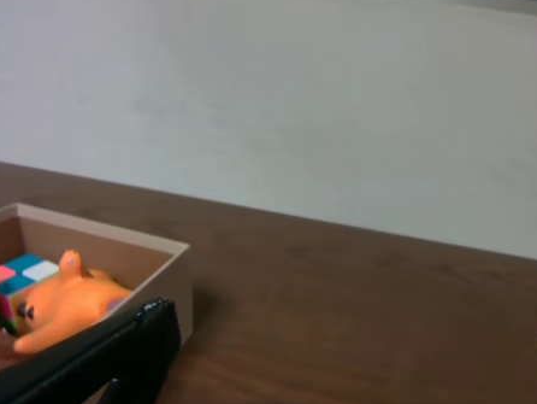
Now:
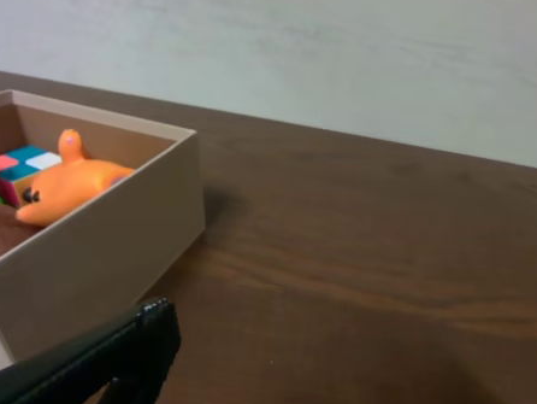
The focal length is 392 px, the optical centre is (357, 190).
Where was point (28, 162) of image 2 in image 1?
[24, 272]
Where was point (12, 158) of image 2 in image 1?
[10, 269]
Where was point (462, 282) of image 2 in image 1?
[441, 385]
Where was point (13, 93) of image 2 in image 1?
[18, 207]
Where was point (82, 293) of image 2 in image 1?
out of view
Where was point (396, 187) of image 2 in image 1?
[378, 281]
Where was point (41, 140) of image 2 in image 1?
[39, 249]
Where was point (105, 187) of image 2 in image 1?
[102, 313]
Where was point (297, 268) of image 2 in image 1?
[281, 374]
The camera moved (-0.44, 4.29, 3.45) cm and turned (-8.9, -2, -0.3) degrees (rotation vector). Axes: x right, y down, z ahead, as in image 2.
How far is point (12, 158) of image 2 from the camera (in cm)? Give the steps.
Same point in image 1: (10, 269)
Lens distortion: small
With the camera's turn undone = (10, 269) rotated by (8.9, 2, 0.3) degrees = (39, 204)
Disparity in y = 204 - 158 = 46 px
Pixels from centre = 204 - 190 = 14 px
Depth = (focal length * move down - pixels from centre * move ahead) / disparity = (392 * 4.29 - 14 * 3.45) / 46 = (1681.68 - 48.3) / 46 = 1633.38 / 46 = 35.5 cm
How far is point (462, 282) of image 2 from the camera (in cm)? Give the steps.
Same point in image 1: (441, 385)
Lens distortion: small
With the camera's turn undone = (441, 385) rotated by (8.9, 2, 0.3) degrees = (449, 316)
Disparity in y = 316 - 282 = 34 px
Pixels from centre = 316 - 190 = 126 px
Depth = (focal length * move down - pixels from centre * move ahead) / disparity = (392 * 4.29 - 126 * 3.45) / 34 = (1681.68 - 434.7) / 34 = 1246.98 / 34 = 36.7 cm
